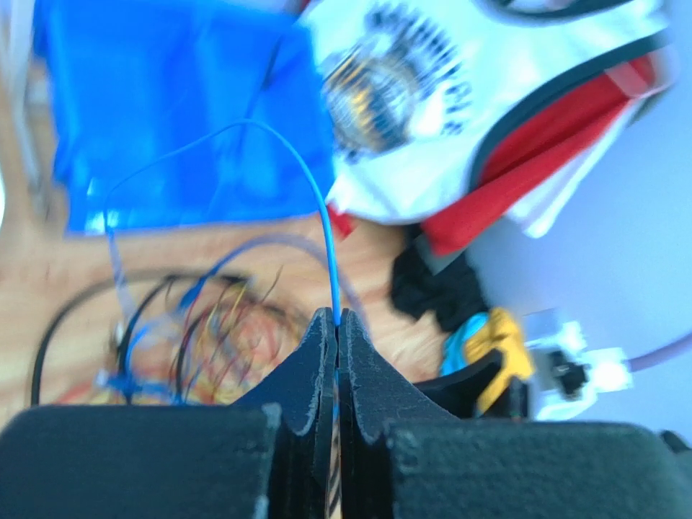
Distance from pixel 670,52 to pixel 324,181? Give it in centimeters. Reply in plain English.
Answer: The real-world distance between pixel 324,181 and pixel 670,52 is approximately 45.8 centimeters.
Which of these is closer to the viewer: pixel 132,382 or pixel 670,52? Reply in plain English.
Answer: Of pixel 132,382 and pixel 670,52, the shallower in depth is pixel 132,382.
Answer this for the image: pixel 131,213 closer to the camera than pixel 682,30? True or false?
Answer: True.
